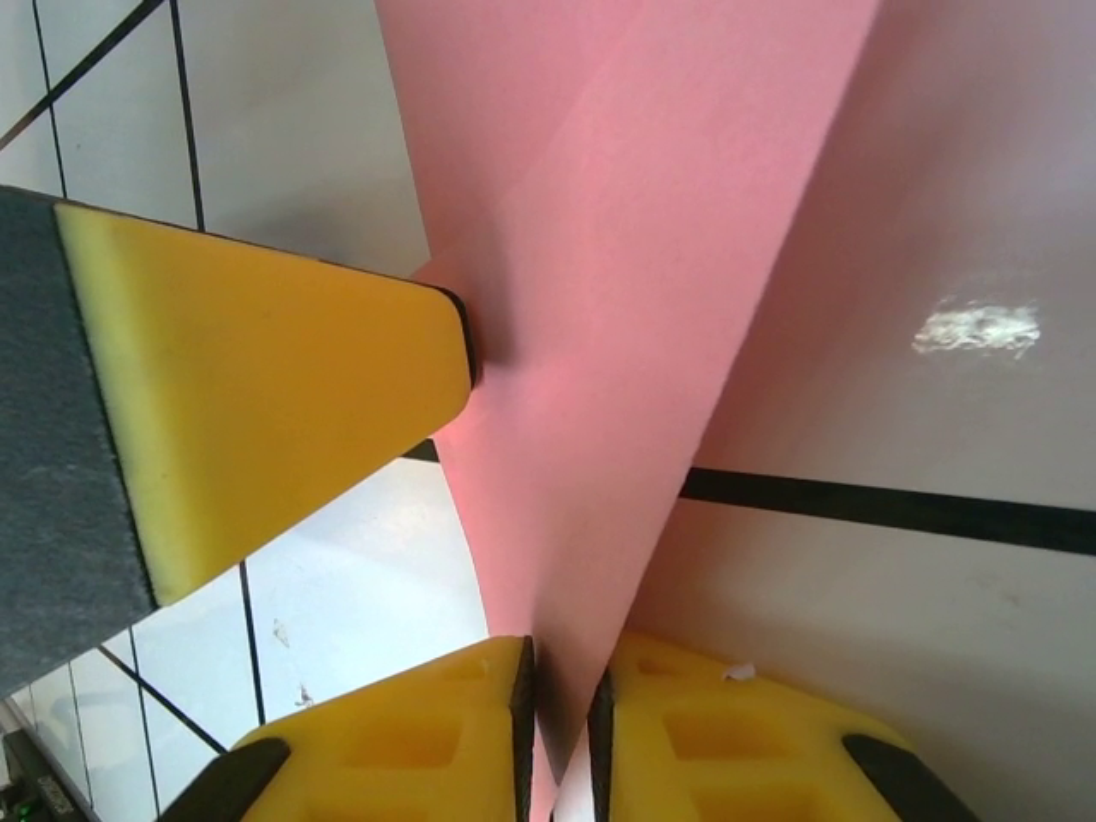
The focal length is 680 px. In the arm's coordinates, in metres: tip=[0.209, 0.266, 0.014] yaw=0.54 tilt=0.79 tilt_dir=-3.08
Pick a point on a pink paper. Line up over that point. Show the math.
Pink paper: at (613, 154)
Where the gripper would land: (563, 667)
Offset right in the picture: about 0.011 m
Offset up in the picture: about 0.066 m
Picture right, in the arm's axes = (cos(yaw), sin(yaw)) = (cos(0.54), sin(0.54)) = (0.858, 0.514)
Picture up, in the arm's axes = (-sin(yaw), cos(yaw)) = (-0.514, 0.858)
Move = offset right * picture right + offset up * picture up = 0.011 * (0.858, 0.514) + 0.066 * (-0.514, 0.858) = (-0.024, 0.062) m
Target = tip + move = (0.209, 0.266) + (-0.024, 0.062) = (0.185, 0.328) m
Length of the move = sqrt((-0.024)^2 + 0.062^2) = 0.066 m
Lined up already (within 0.02 m)? 0.066 >= 0.02, so no
